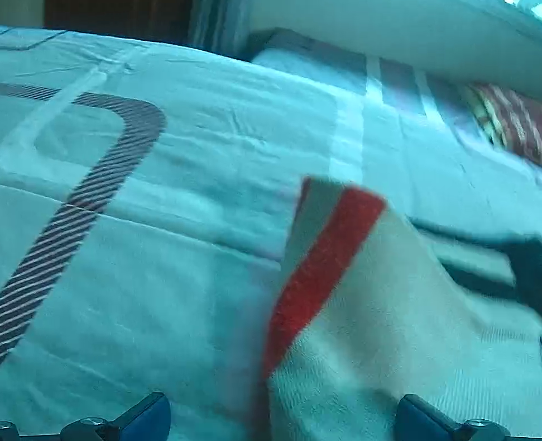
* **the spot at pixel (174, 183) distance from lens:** 10 inches.
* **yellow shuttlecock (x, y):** Not found.
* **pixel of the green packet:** No green packet in view.
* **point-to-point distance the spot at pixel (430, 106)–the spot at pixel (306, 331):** 54 inches.
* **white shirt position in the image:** (356, 360)
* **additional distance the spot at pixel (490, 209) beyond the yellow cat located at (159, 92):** No yellow cat visible.
